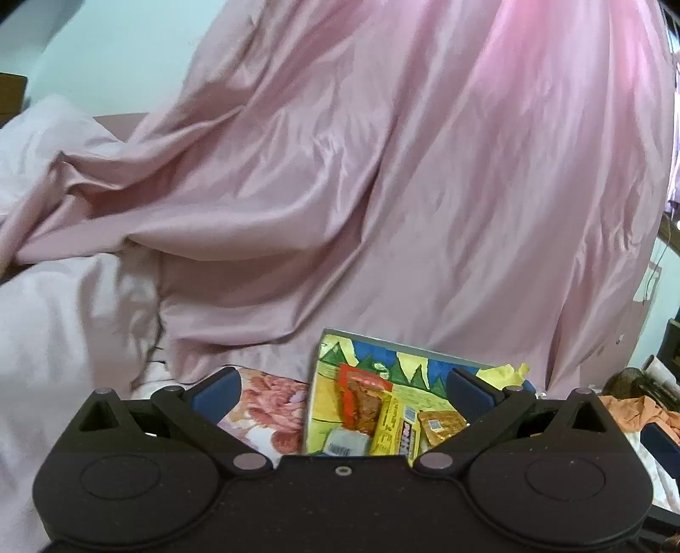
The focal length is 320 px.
[request] Which has the larger distance to the camera, point column 416, row 60 or point column 152, row 335?
[reply] My answer is point column 416, row 60.
[request] Which has the larger distance to the camera, point column 560, row 336 or point column 583, row 178?
[reply] My answer is point column 560, row 336.
[request] Which has the larger distance to the camera, point column 420, row 246 or point column 239, row 116?
[reply] My answer is point column 420, row 246.
[request] Is the separation between point column 225, row 157 and the camera under 520 millimetres? (Y/N)
[reply] Y.
[request] What's the straight distance from point column 225, row 157 over to point column 239, row 116?
[reply] The distance is about 62 millimetres.
[request] How much distance lies between point column 583, row 178 and point column 560, row 336, point to point?
[reply] Best guess: 363 millimetres.
[request] How far is point column 152, row 335 located from point column 416, row 60?
[reply] Looks like 571 millimetres.
